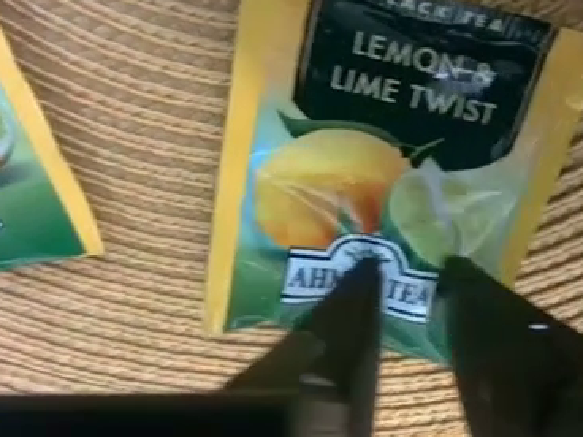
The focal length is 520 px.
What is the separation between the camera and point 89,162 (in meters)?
0.091

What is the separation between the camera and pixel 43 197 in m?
0.093

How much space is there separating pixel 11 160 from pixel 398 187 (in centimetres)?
6.3

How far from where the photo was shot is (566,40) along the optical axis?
74 mm

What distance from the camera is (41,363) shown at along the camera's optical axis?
0.113 metres

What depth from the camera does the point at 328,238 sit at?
9.1 cm

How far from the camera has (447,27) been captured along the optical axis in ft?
0.241

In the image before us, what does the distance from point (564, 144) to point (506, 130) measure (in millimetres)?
11

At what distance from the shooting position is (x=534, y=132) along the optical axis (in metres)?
0.079

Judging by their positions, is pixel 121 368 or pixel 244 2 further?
pixel 121 368

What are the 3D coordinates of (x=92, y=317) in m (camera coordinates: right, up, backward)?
(-0.037, -0.019, -0.106)

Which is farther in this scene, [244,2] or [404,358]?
[404,358]

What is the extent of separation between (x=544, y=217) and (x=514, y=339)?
2.8 cm

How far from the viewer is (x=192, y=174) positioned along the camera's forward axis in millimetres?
90

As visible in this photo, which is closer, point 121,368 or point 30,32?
point 30,32

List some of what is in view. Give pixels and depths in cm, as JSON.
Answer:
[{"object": "green-and-yellow tea sachet", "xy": [392, 154], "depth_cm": 8.3}]

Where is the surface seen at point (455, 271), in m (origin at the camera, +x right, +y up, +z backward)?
(0.032, -0.010, -0.097)

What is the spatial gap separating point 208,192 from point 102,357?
0.045 meters
